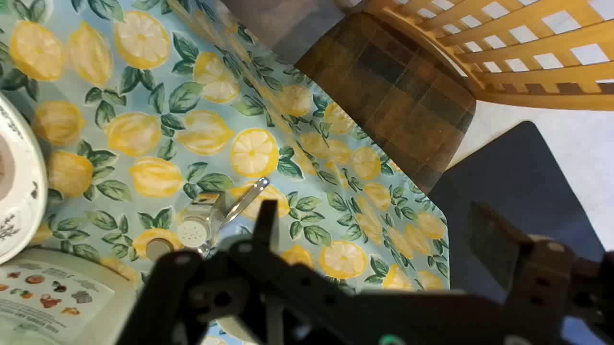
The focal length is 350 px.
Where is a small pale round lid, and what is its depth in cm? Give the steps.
Position in the image: (193, 229)
Edge pixels: (182, 243), (204, 221)
Span in pixels = sqrt((204 - 182)**2 + (243 - 221)**2) = 31 px
True span ~ 4.3 cm
Depth = focal length * true span / span in pixels = 350 * 4.3 / 31 = 48.5 cm
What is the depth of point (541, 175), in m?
1.008
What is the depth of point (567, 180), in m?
1.012
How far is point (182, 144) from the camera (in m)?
0.530
